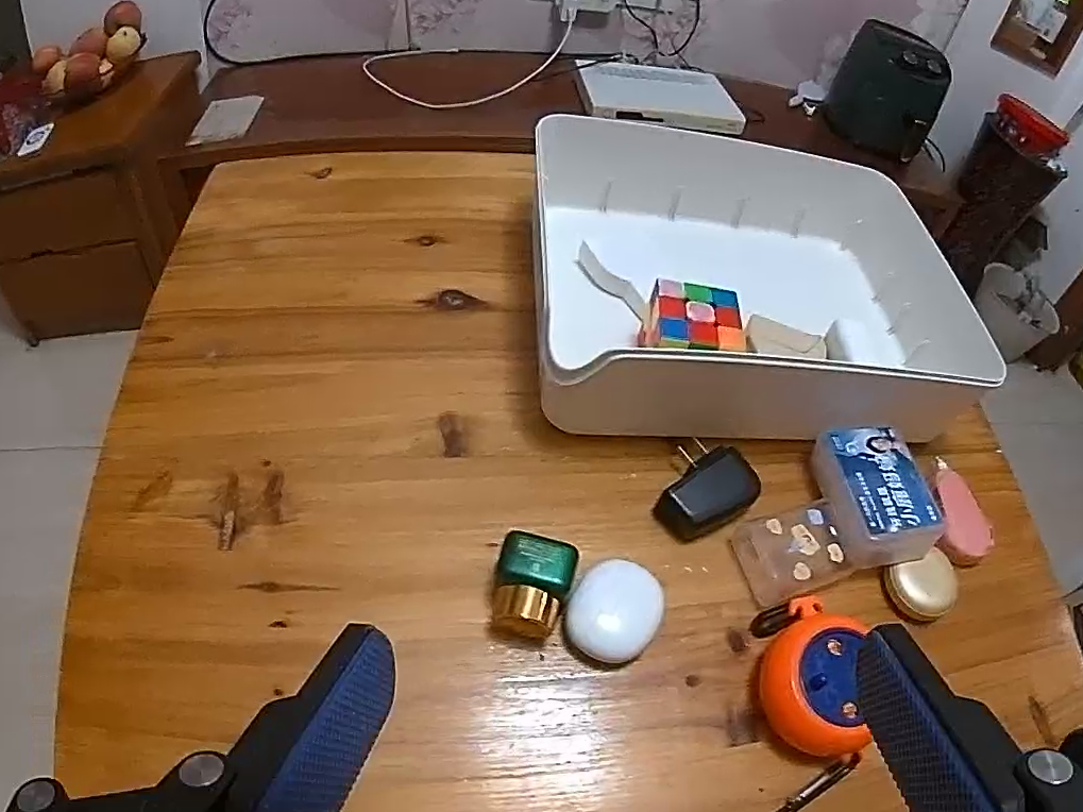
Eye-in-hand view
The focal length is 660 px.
If this image were split down the middle into two tiles, which tile would hold the black charger, left or right?
Options: right | left
right
Which side should I shove the blue-label box at (878, 483) from, left or right, so it slides out of the frame across the closer side edge?
Options: right | left
left
Suppose I mirror this picture across its horizontal axis. Would the black charger then appear on the left or right?
Options: right | left
right
